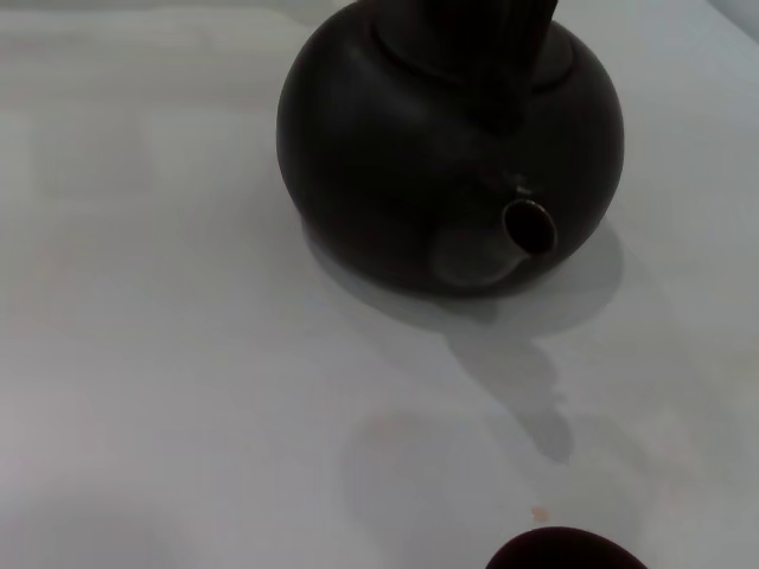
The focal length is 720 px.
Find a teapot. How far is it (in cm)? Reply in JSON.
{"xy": [403, 142], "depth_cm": 21.6}
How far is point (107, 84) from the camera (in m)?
0.340
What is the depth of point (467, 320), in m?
0.264
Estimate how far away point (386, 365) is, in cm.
24.5
